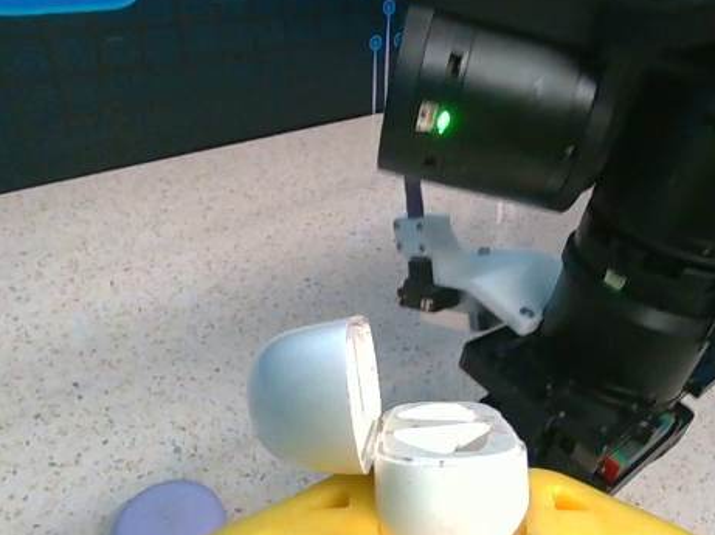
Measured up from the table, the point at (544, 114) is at 0.226 meters.
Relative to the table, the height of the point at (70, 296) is 0.000 meters.
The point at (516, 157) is 0.213 meters above the table.
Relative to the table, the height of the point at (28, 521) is 0.000 meters.
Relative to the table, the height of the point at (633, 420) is 0.133 meters.
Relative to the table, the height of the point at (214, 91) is 0.058 meters.
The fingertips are 0.196 meters off the table.
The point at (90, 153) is 0.019 meters above the table.
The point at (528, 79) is 0.233 meters above the table.
